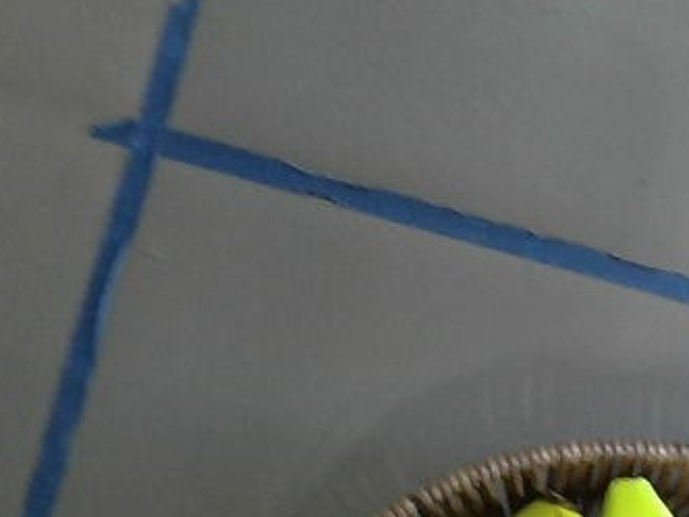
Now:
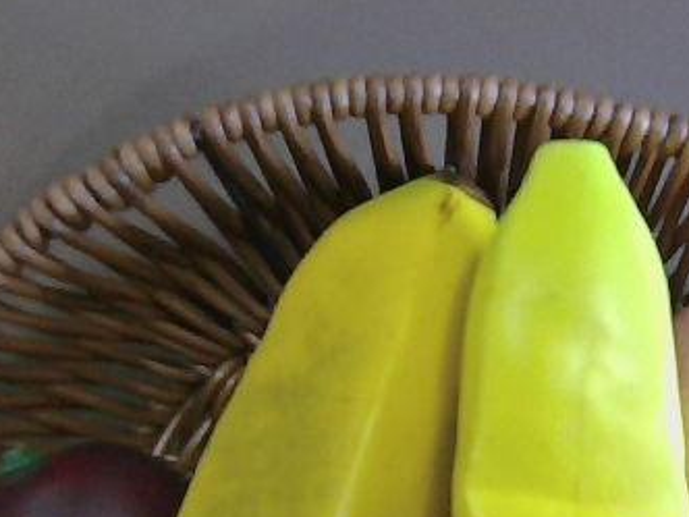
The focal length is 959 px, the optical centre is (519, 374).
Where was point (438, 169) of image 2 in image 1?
[544, 492]
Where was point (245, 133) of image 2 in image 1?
[443, 498]
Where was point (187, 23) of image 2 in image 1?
[367, 415]
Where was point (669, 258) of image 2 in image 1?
[682, 510]
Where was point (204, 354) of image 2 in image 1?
out of view
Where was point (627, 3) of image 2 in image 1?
[627, 356]
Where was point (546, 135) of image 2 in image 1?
[606, 466]
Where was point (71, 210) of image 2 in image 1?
out of view
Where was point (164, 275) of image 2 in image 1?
out of view
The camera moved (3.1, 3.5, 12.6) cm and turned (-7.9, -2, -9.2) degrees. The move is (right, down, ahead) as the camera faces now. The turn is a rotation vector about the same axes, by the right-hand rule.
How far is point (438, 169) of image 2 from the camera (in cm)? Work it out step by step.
Same point in image 1: (544, 492)
Lens distortion: small
Without the rotation = (544, 492) rotated by (7.9, 2, 9.2) degrees = (569, 365)
Shift in y = 365 - 169 = 196 px
Pixels from centre = 365 - 374 = -9 px
Depth = (focal length * move down - pixels from centre * move ahead) / shift = (959 * 3.5 - (-9) * 12.6) / 196 = (3356.5 - (-113.4)) / 196 = 3469.9 / 196 = 17.7 cm
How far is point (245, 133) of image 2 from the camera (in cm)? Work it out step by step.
Same point in image 1: (443, 498)
Lens distortion: small
Without the rotation = (443, 498) rotated by (7.9, 2, 9.2) degrees = (469, 355)
Shift in x = 469 - 245 = 224 px
Pixels from centre = 469 - 519 = -50 px
Depth = (focal length * move right - pixels from centre * move ahead) / shift = (959 * 3.1 - (-50) * 12.6) / 224 = (2972.9 - (-630)) / 224 = 3602.9 / 224 = 16.1 cm
